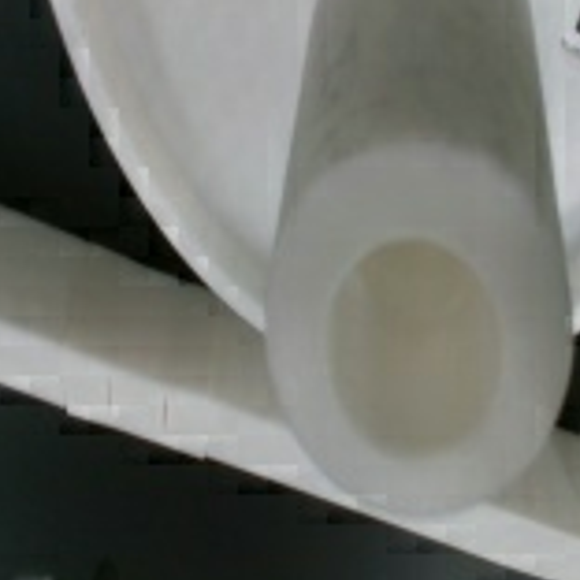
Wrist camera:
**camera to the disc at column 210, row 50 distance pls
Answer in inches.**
7.3

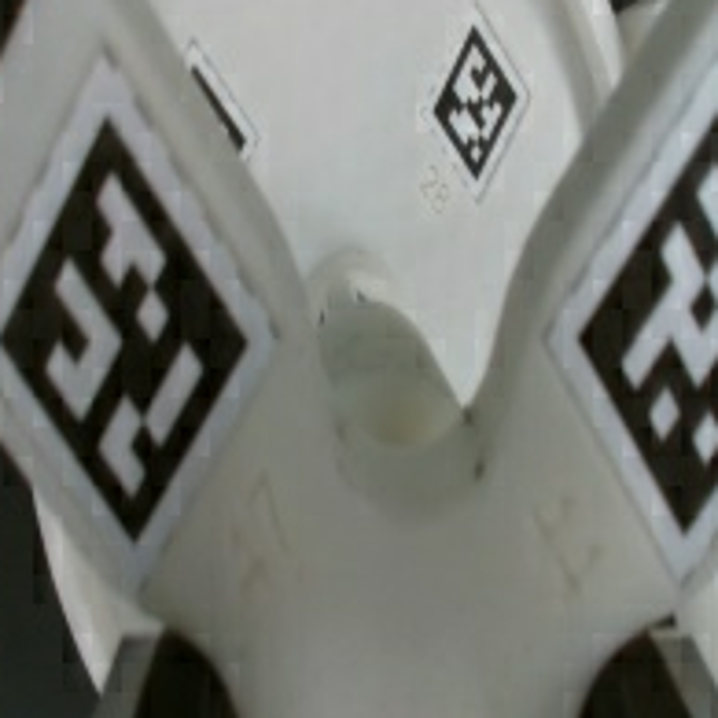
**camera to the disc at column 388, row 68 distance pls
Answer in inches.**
7.4

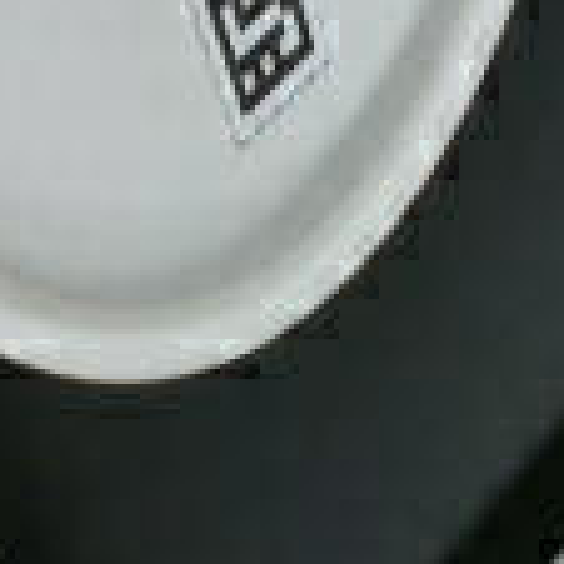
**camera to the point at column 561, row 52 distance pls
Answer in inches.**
7.4

